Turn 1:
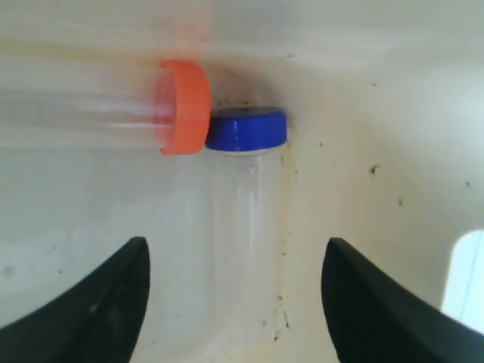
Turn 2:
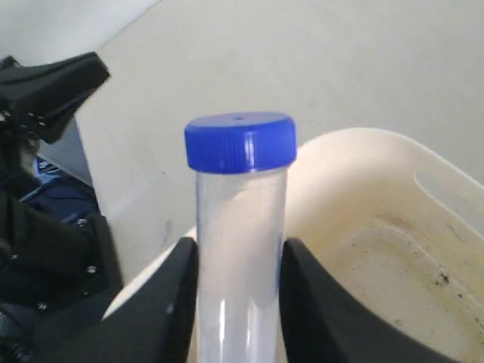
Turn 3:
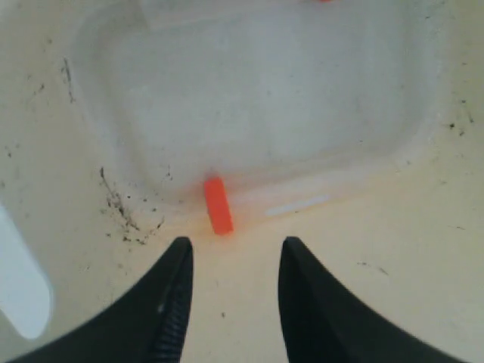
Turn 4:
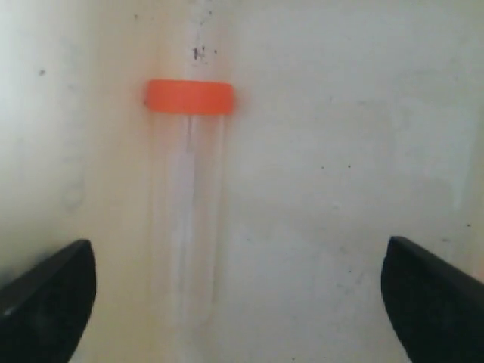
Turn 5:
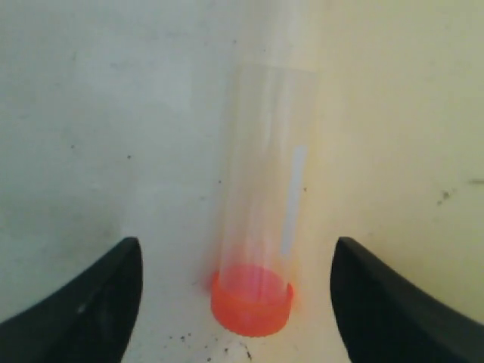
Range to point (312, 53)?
around 15.3 cm
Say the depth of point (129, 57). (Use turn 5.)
around 12.3 cm
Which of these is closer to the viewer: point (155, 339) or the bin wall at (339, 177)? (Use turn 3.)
point (155, 339)
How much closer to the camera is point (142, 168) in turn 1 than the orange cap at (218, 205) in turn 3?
8.9 cm
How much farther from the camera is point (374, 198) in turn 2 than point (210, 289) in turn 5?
12.6 cm
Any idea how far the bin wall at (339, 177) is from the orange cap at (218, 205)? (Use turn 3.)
around 8.6 cm
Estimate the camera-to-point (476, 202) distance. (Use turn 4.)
around 13.3 cm
